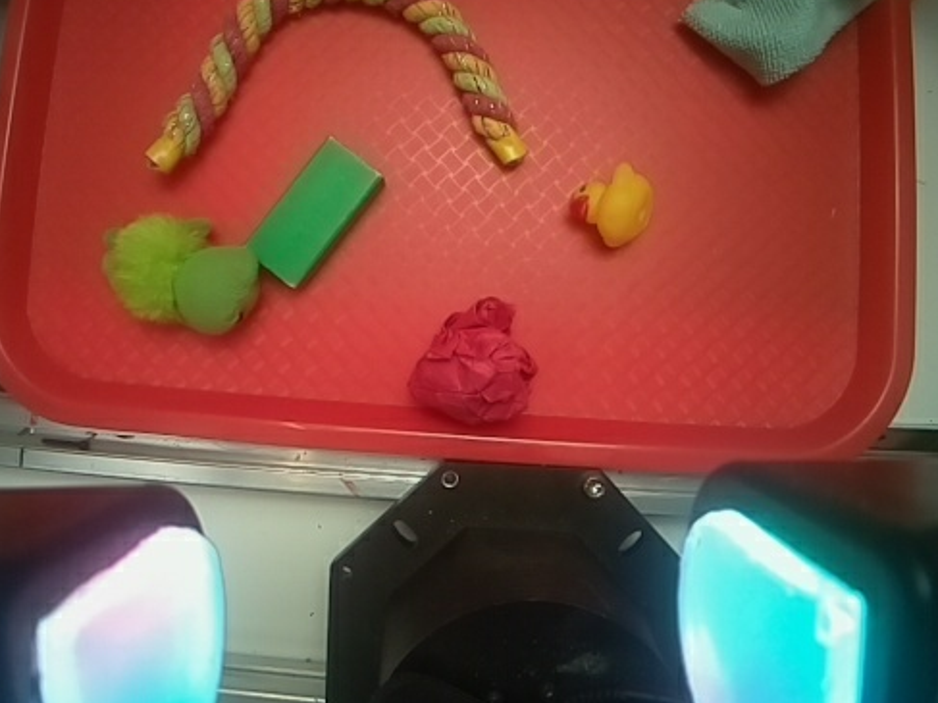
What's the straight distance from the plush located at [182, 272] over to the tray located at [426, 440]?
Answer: Roughly 12.3 cm in a straight line.
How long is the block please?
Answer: Looks like 6.1 cm.
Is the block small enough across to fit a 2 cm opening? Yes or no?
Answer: no
